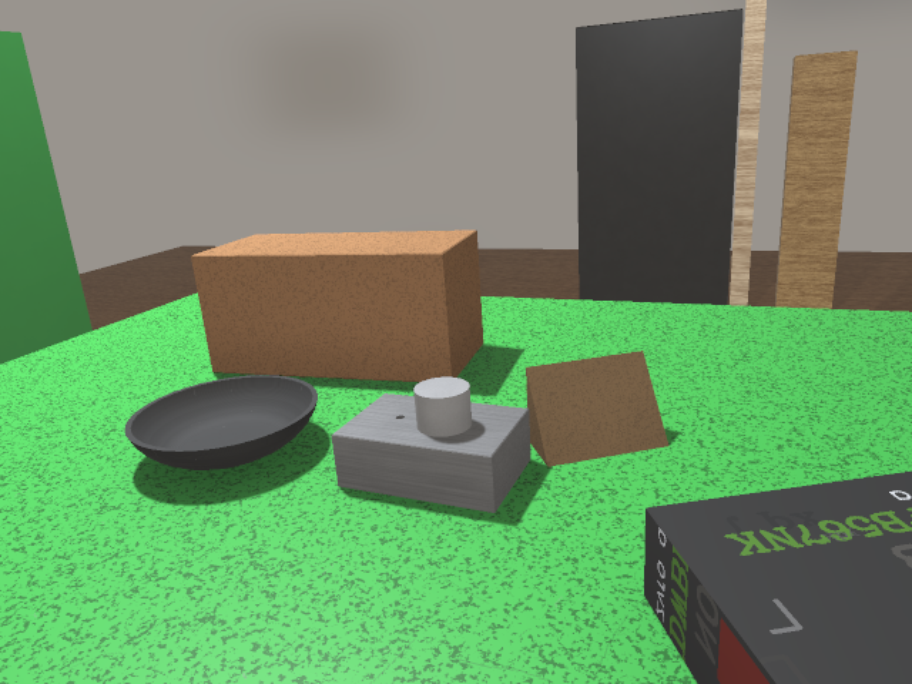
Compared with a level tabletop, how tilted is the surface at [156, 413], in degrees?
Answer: 62
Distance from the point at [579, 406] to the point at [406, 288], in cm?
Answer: 14.7
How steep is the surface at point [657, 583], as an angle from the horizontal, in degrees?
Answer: 90
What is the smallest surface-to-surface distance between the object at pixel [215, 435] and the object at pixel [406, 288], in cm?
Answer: 5.7
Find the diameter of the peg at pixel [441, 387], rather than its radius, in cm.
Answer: 2.6
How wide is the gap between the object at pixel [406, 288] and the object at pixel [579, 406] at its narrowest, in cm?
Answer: 9.9
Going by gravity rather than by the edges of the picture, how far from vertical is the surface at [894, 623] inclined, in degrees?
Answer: 90
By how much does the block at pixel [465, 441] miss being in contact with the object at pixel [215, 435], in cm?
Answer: 3.1
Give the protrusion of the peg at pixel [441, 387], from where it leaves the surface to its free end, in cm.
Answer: 1.9
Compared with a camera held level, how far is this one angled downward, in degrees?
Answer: 18
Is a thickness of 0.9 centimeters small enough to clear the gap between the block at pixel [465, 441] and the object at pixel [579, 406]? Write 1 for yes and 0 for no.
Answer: 0
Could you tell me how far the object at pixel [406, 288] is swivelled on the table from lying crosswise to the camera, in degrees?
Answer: 17
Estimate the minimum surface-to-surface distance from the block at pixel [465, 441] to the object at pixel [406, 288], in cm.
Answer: 8.4
